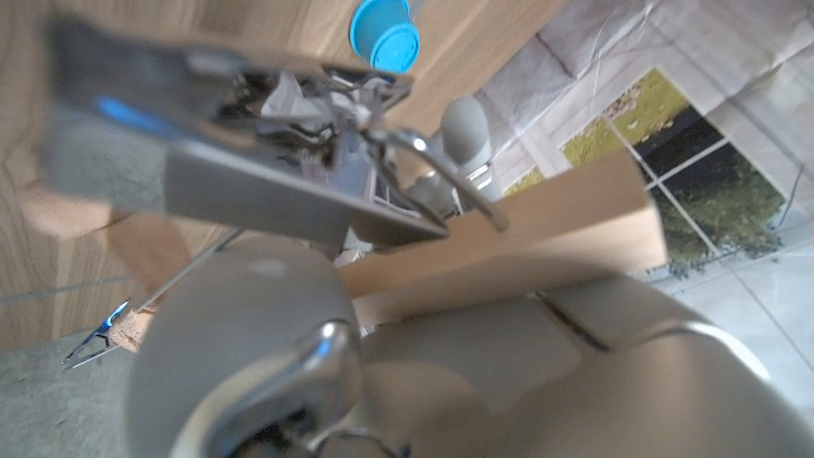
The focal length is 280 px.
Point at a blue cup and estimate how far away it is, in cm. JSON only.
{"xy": [383, 33], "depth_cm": 28.5}
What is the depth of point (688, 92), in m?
0.371
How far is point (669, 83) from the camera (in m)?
0.382
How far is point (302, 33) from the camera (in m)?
0.284
